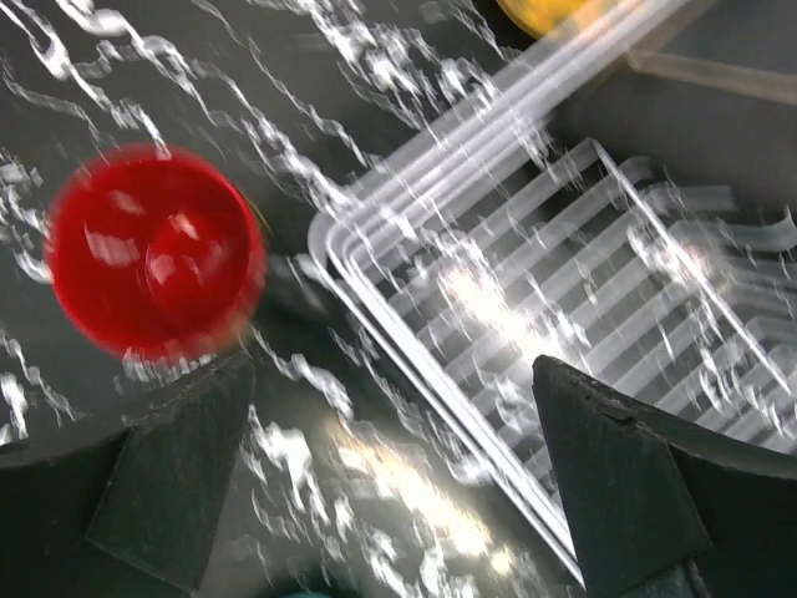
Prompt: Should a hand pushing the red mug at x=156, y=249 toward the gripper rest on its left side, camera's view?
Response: yes

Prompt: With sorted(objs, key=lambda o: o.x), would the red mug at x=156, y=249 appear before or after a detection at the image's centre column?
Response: before

